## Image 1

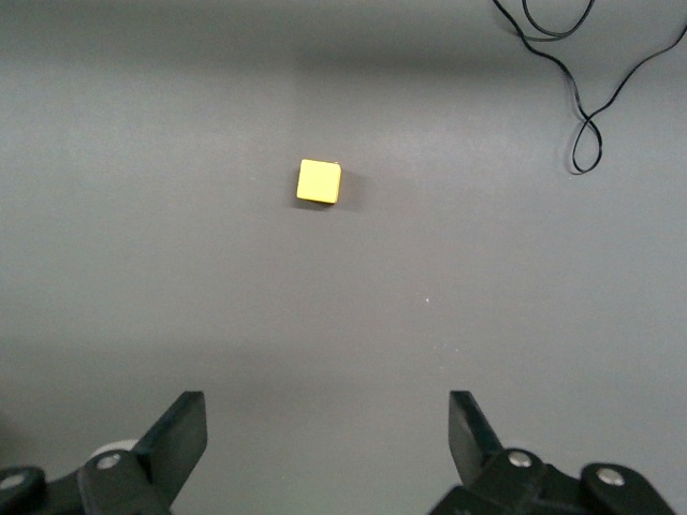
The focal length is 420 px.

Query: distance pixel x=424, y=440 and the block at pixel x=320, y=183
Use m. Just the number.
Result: 0.408
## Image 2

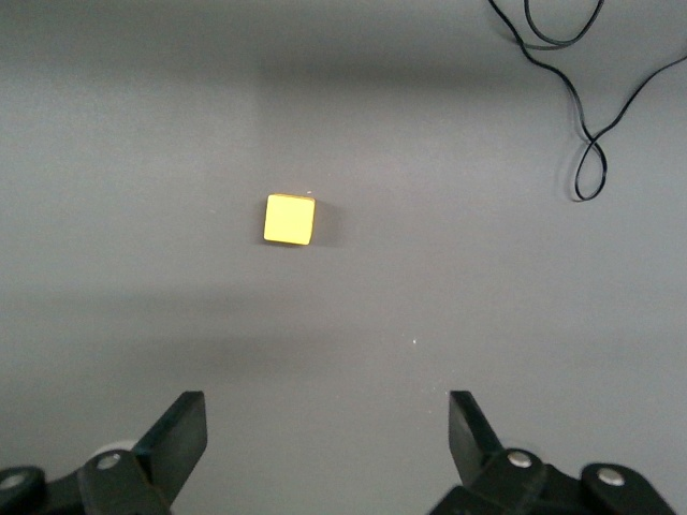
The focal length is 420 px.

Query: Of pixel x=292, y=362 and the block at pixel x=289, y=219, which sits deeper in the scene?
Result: pixel x=292, y=362
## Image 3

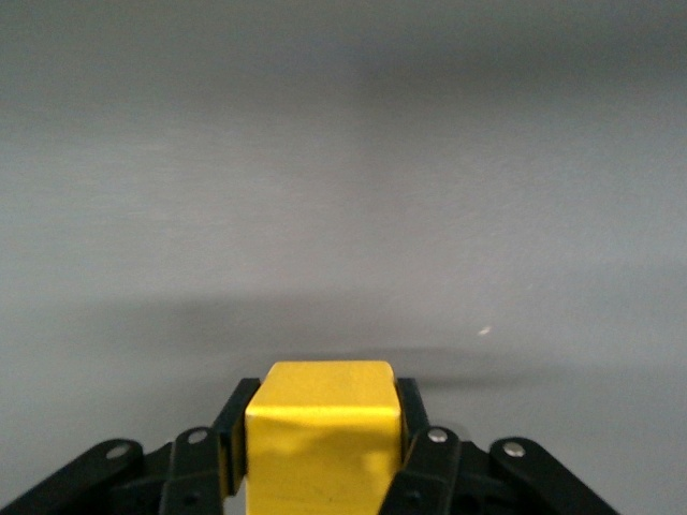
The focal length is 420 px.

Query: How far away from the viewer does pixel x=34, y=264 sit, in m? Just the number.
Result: 0.242
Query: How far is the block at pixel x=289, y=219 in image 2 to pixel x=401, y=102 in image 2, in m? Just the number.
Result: 0.195
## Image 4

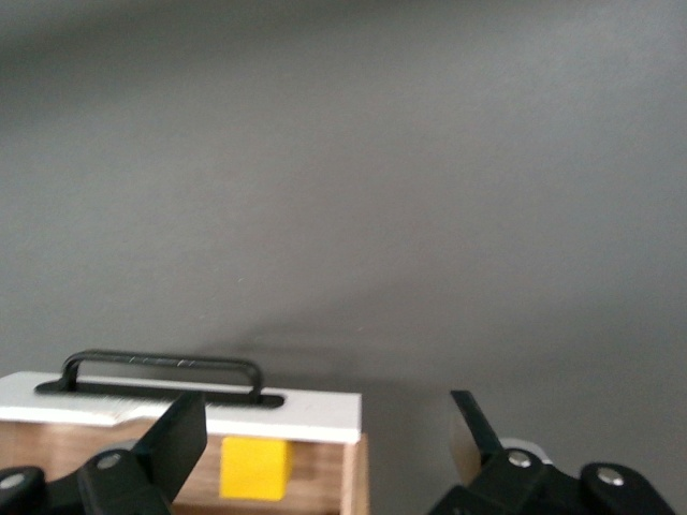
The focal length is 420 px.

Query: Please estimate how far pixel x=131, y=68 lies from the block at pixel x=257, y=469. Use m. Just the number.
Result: 0.459
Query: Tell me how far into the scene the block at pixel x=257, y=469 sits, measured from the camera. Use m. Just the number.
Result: 0.322
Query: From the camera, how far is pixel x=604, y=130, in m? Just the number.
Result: 0.478
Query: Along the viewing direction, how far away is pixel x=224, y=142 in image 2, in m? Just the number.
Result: 0.493
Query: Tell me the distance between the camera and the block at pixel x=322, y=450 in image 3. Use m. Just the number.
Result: 0.123
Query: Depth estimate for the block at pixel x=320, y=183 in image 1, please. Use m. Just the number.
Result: 0.537
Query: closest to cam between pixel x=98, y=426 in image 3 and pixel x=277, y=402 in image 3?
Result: pixel x=277, y=402 in image 3
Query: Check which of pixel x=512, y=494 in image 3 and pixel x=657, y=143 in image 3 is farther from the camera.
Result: pixel x=657, y=143 in image 3
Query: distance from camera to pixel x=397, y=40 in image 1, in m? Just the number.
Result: 0.569
